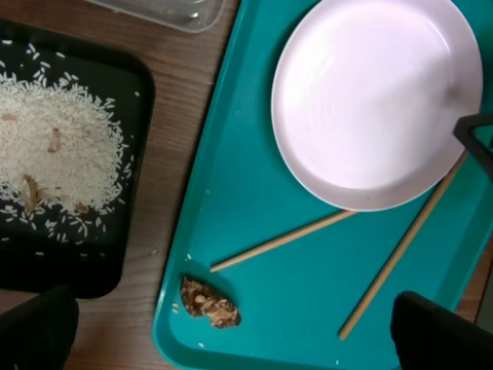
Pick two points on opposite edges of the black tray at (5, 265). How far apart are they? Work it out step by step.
Actual size ≈ 20.4 cm
Opposite edges: (2, 287), (33, 28)
Apparent size = √((33 − 2)² + (287 − 28)²) = 261 px
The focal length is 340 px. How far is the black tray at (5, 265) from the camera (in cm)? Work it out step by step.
Distance from the camera = focal length × actual size / apparent size = 340 × 20.4 / 261 = 26.6 cm
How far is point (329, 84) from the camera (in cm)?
28.0
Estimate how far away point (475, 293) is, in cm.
36.9
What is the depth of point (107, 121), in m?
0.261
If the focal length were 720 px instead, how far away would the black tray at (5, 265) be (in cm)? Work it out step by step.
Distance from the camera = focal length × actual size / apparent size = 720 × 20.4 / 261 = 56.3 cm
